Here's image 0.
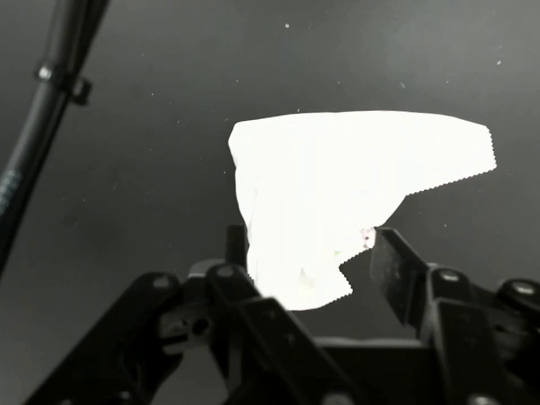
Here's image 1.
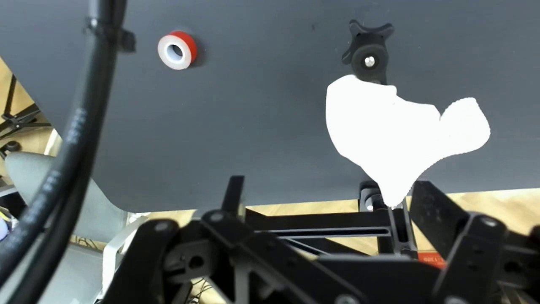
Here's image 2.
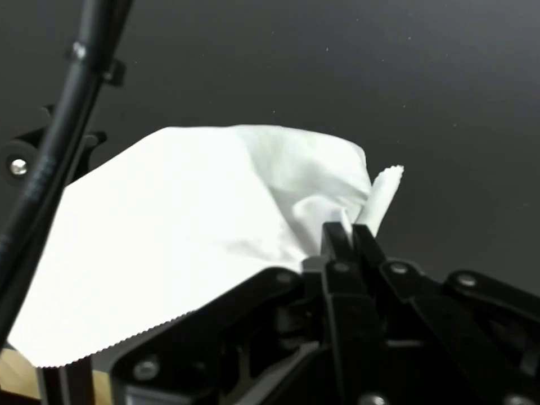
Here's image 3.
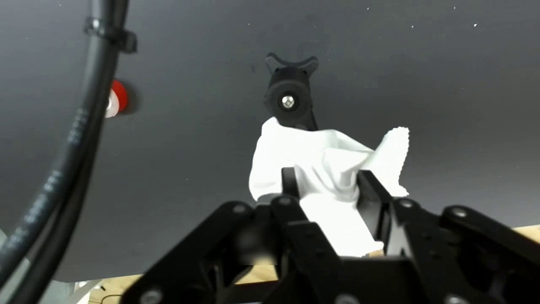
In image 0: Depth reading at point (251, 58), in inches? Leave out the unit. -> 11.9
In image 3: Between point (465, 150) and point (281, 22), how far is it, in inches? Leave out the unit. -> 12.1
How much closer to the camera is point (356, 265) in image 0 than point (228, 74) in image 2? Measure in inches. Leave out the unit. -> 2.5
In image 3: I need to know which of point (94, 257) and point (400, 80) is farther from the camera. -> point (94, 257)
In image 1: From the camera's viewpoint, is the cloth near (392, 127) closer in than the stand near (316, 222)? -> yes
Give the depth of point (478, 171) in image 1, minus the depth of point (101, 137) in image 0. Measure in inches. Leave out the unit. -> 8.2
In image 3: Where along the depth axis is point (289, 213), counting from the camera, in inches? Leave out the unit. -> 4.6
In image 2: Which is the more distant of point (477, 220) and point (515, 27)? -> point (477, 220)
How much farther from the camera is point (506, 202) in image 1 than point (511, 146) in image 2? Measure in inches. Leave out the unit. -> 35.4
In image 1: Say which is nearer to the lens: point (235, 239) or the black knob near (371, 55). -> point (235, 239)
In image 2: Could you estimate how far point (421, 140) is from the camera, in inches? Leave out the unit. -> 15.1
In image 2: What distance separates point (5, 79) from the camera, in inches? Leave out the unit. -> 16.2
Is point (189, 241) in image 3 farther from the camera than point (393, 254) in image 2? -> no
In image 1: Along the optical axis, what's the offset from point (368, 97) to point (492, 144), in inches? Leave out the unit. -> 10.2
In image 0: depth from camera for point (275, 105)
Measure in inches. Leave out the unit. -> 12.1
